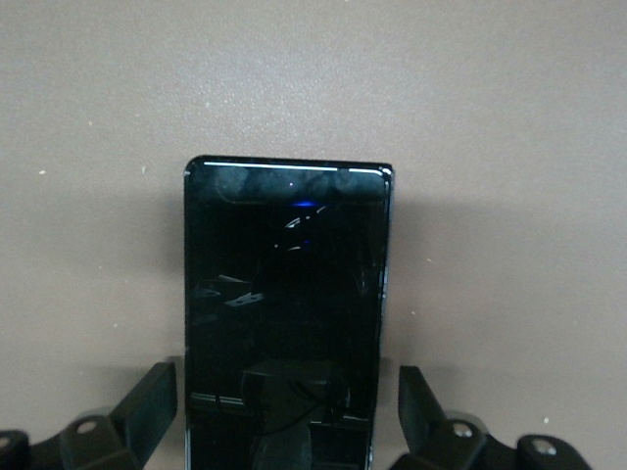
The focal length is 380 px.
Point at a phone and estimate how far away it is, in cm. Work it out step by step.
Pixel: (284, 323)
Edge pixels: (185, 312), (383, 312)
Size in the image = 383 - 185 = 198 px
Actual size ≈ 6.9 cm
Distance from the camera = focal length · actual size / size in the image = 380 · 6.9 / 198 = 13.2 cm
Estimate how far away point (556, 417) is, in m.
0.151
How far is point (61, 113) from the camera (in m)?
0.131
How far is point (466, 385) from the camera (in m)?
0.149
